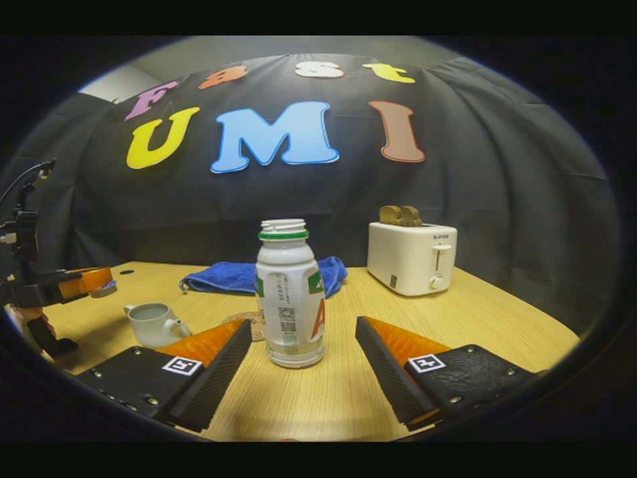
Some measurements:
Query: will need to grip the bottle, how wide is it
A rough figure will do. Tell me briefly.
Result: The true width of the bottle is 2 inches.
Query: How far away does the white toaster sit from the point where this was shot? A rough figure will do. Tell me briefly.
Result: Seen from the camera, the white toaster lies at a depth of 12 inches.
